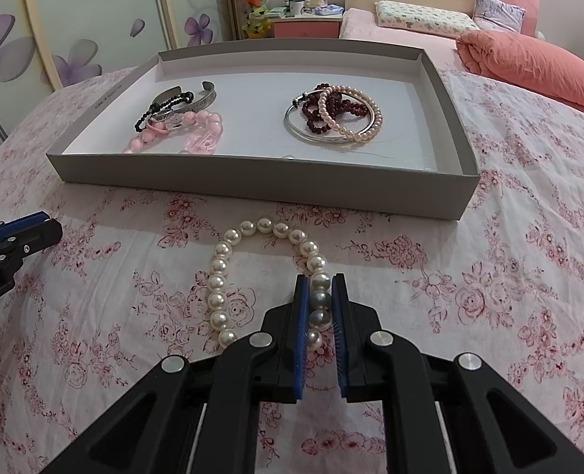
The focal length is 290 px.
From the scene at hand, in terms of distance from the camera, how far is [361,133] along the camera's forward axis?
188 mm

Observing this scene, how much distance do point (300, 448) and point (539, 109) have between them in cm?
39.4

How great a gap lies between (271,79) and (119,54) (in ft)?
4.005

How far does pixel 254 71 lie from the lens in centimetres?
27.4

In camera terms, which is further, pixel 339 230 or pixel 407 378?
pixel 339 230

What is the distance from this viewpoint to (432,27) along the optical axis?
1.162 meters

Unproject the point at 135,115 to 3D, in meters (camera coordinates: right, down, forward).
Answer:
(-0.169, -0.123, 0.250)

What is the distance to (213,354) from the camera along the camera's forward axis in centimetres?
11.8

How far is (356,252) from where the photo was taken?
0.462 feet

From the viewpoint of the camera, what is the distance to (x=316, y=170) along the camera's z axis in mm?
133

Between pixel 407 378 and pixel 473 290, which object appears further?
pixel 473 290

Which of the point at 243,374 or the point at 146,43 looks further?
the point at 146,43

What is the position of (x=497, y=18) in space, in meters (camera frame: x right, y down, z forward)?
(1.359, -1.464, 1.112)

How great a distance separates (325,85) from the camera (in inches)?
8.94

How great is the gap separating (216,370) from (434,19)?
1.879 meters

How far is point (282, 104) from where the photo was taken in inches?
8.92

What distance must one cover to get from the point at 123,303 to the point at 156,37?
5.202 ft
